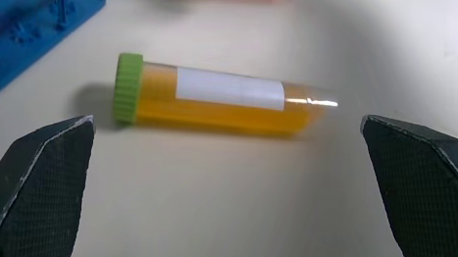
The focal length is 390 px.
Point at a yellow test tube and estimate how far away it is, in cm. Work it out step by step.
Position in the image: (155, 94)
Endpoints: (114, 86), (327, 110)
Size in the image = √((327 − 114)² + (110 − 86)²) = 214 px
Actual size ≈ 11.1 cm
Depth = focal length × actual size ÷ size in the image = 390 × 11.1 ÷ 214 = 20.2 cm
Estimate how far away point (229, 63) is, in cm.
24.9
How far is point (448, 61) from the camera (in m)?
0.305
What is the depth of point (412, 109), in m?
0.251
